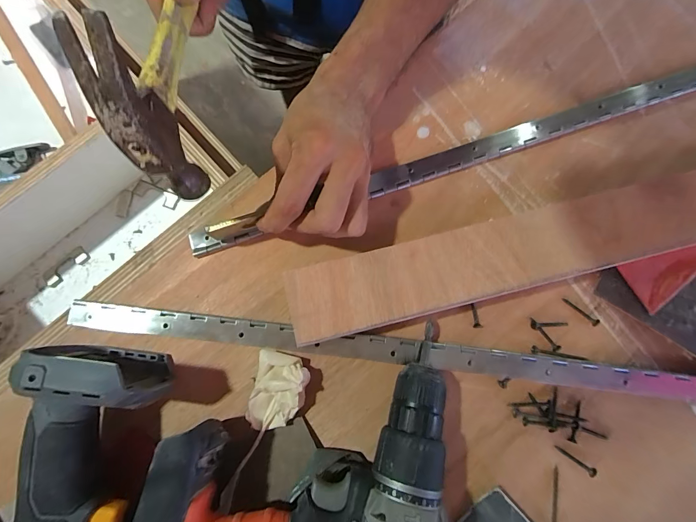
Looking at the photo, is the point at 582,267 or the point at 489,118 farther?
the point at 489,118

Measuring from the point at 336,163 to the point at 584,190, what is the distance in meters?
0.23

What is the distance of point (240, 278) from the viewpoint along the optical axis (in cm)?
29.2

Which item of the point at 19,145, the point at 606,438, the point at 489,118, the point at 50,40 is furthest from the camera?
the point at 50,40

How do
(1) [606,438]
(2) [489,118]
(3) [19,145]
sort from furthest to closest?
(3) [19,145]
(2) [489,118]
(1) [606,438]

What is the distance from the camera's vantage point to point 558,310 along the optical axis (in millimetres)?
292

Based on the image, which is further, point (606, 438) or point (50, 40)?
point (50, 40)

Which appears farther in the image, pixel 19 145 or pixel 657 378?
pixel 19 145

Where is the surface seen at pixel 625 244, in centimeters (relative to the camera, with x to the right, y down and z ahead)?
(22.7, -1.3, 27.3)

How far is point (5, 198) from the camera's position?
15.18 inches

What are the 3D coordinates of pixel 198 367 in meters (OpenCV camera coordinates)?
(-0.126, 0.090, 0.282)

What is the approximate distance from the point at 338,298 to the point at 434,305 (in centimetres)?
7.6

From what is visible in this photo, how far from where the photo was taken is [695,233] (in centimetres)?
28.8

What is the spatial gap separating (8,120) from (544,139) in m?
0.72

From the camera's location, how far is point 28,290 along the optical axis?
0.47m

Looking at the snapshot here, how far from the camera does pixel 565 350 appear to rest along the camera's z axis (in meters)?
0.28

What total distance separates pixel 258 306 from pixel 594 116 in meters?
0.35

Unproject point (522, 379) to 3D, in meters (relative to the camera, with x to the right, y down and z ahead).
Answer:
(0.145, 0.099, 0.278)

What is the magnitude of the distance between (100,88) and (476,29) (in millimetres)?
340

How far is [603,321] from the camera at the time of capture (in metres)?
0.29

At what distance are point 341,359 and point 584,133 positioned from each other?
0.31m

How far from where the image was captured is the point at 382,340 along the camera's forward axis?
281 millimetres

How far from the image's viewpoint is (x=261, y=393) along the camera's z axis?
10.68 inches
